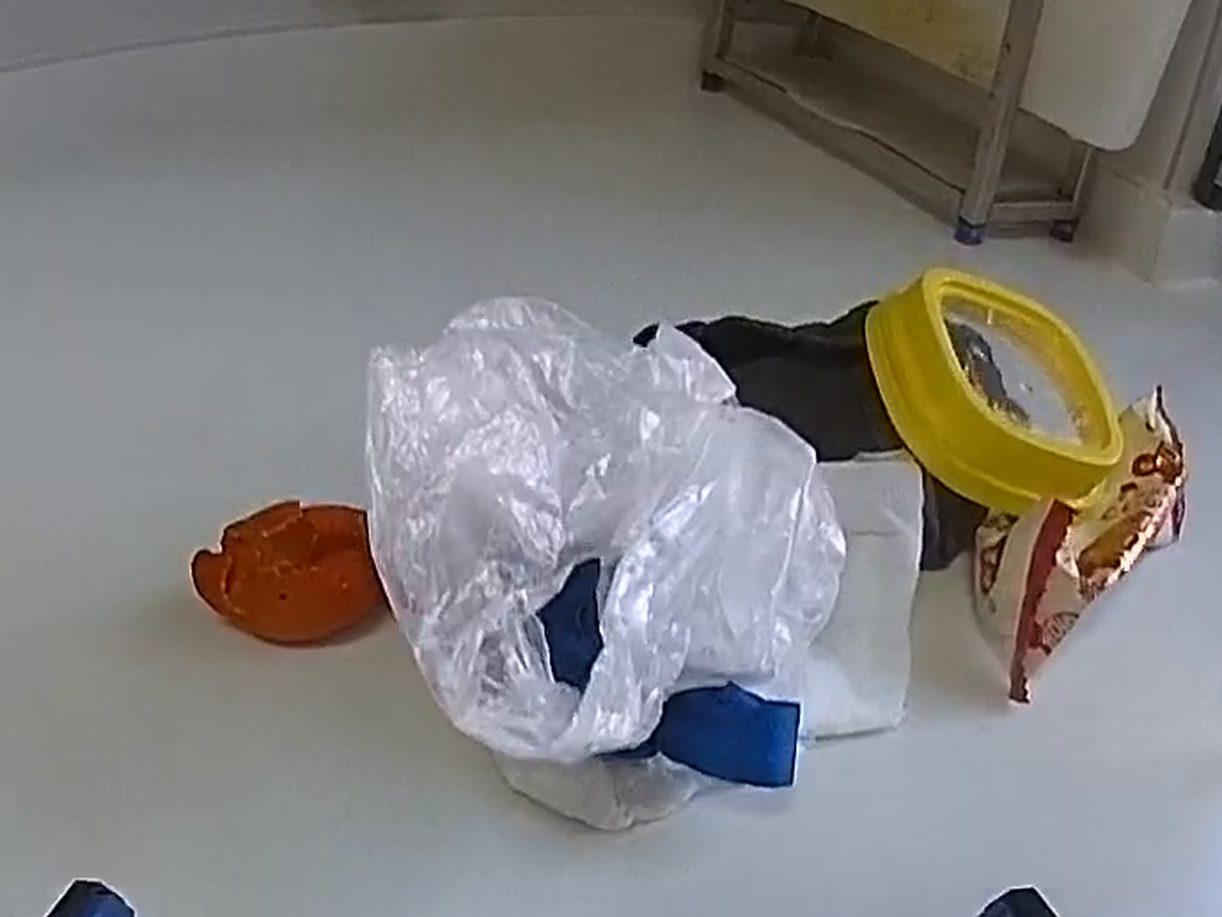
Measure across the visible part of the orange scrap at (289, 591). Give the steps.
Physical size ≈ 3.0 cm
Edge pixels: (266, 507), (305, 647)
Size in pixels = √((305 - 266)² + (647 - 507)²) = 145 px
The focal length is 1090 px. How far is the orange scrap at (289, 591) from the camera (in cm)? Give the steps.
Distance from the camera = focal length × physical size / size in pixels = 1090 × 3.0 / 145 = 22.6 cm
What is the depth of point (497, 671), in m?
0.14
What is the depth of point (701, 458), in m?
0.20
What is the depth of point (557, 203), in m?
0.42
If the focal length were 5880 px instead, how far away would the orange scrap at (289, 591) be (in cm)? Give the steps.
Distance from the camera = focal length × physical size / size in pixels = 5880 × 3.0 / 145 = 121.7 cm
